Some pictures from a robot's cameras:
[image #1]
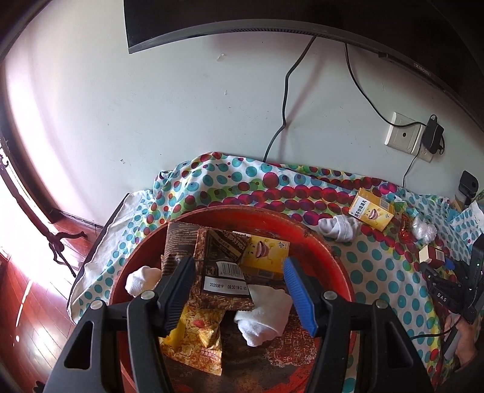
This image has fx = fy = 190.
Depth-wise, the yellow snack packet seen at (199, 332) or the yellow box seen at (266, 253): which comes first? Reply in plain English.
The yellow snack packet, it seems.
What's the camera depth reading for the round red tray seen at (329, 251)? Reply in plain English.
The round red tray seen at (329, 251) sits about 234 mm away.
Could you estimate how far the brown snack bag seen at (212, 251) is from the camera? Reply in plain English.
About 201 mm.
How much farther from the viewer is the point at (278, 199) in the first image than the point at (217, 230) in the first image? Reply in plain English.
145 mm.
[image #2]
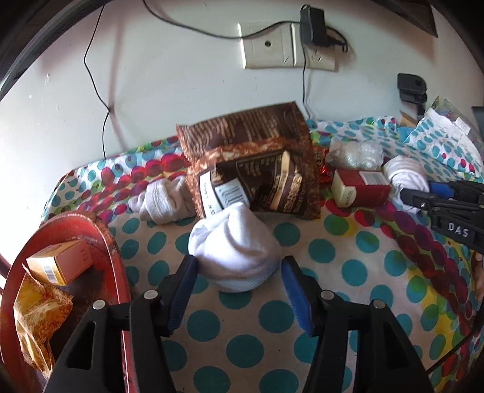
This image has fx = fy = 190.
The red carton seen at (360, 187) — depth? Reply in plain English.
About 152 mm from the camera.
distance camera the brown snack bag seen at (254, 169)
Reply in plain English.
I'd estimate 136 mm.
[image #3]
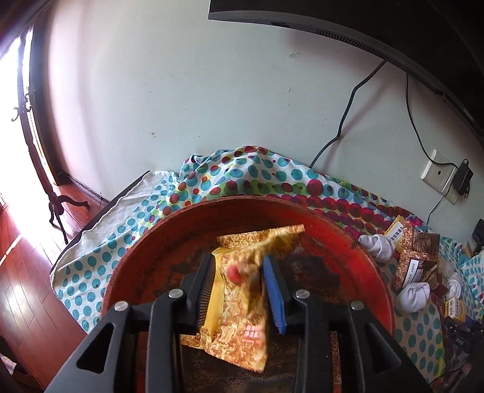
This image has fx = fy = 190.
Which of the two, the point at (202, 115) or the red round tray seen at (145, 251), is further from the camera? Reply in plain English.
The point at (202, 115) is deeper.
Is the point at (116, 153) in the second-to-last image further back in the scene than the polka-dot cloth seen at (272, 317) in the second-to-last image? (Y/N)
Y
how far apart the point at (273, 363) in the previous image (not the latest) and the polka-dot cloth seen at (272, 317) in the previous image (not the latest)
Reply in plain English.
approx 35 mm
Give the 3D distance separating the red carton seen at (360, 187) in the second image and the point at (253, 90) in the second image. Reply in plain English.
Somewhere around 233 mm.
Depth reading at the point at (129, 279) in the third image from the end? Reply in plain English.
The camera is 206 mm from the point at (129, 279) in the third image from the end.
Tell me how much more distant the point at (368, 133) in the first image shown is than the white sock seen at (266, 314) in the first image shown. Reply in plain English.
By about 128 mm.
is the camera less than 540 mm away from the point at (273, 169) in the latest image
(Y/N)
Y
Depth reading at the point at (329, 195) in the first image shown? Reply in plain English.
Looks like 356 mm.
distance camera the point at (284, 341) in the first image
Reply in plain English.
About 189 mm.
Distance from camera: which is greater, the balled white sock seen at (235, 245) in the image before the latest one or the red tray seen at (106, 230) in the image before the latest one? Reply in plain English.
The red tray is further away.
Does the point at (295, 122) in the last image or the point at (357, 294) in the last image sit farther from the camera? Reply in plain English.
The point at (295, 122) in the last image, it's more distant.
